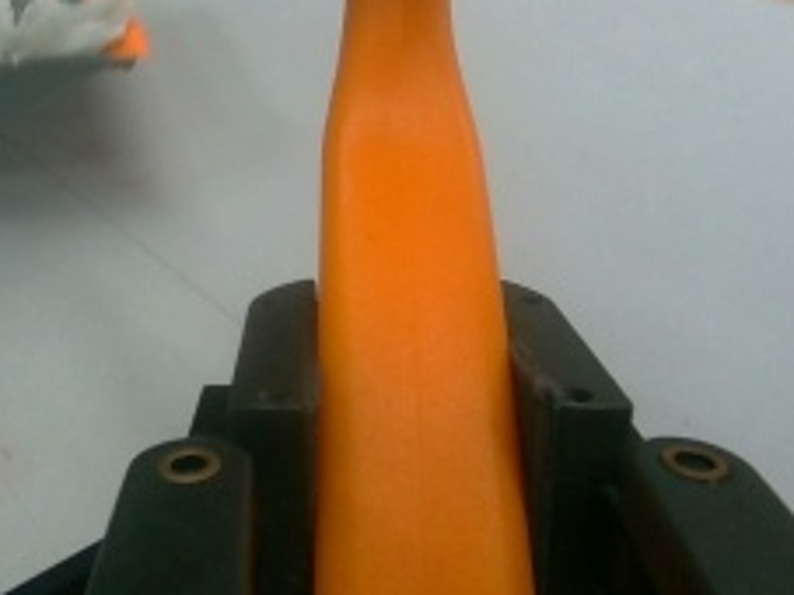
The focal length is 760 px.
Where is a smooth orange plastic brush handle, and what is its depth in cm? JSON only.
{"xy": [410, 316], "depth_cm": 8.9}
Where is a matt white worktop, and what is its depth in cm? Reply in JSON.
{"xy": [774, 232], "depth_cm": 26.6}
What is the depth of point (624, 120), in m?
0.320
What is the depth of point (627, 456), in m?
0.073
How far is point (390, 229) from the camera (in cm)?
9.6
